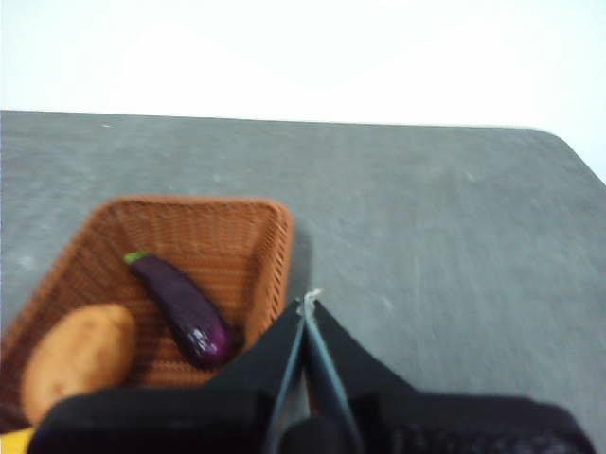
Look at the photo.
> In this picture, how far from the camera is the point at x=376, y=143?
0.677 m.
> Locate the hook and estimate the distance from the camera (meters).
I can't see the hook here.
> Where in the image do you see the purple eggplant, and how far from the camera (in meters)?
x=180, y=307, 0.341 m
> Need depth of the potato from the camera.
0.282 m.
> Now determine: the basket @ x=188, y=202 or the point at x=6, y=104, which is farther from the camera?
The point at x=6, y=104.
